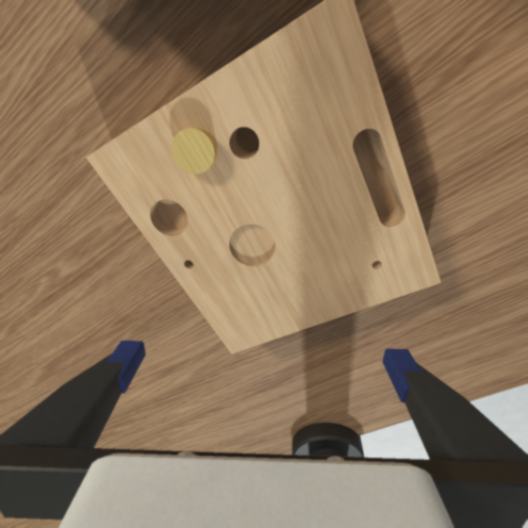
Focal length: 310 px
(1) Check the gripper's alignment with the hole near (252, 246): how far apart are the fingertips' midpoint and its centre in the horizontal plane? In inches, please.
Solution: 0.8
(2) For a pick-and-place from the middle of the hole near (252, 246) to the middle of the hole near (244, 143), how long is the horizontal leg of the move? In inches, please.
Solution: 2.8
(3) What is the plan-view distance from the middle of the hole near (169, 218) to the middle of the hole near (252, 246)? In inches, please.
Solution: 2.5
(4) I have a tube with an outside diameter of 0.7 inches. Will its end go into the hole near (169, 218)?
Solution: Yes.
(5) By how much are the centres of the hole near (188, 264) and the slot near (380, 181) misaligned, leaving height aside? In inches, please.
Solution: 6.0
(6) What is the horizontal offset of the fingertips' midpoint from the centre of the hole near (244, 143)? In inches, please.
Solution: 2.7
